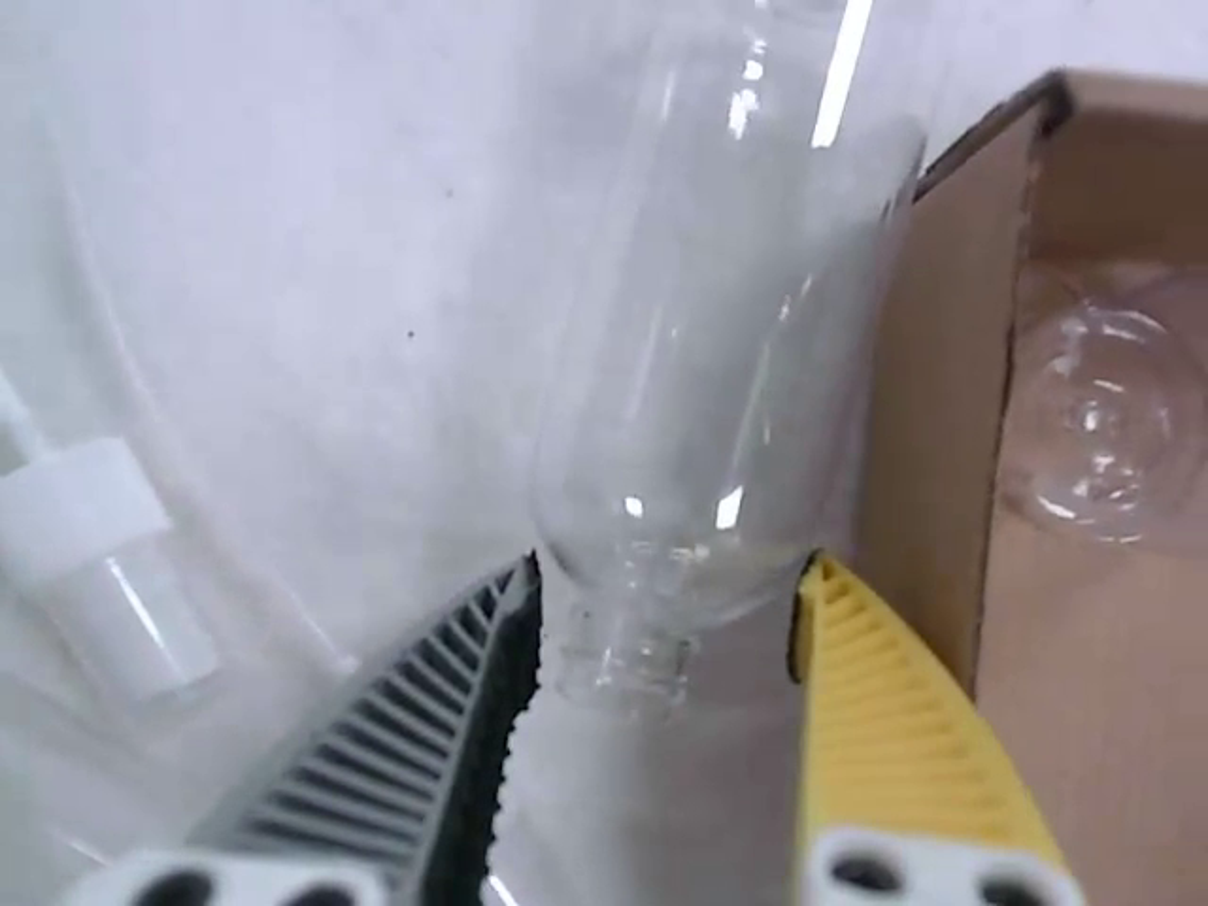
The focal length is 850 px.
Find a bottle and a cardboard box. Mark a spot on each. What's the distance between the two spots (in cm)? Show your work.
Bottle: pixel (710, 378), depth ≈ 14.0 cm
Cardboard box: pixel (1076, 637), depth ≈ 14.8 cm
Difference across the image ≈ 7.8 cm
Depth difference = 14.8 − 14.0 = 0.8 cm
Distance = √(difference across the image² + depth difference²) = √(7.8² + 0.8²) = 7.8 cm
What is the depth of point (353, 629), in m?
0.141
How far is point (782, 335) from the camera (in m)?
0.145
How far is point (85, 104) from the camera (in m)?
0.146
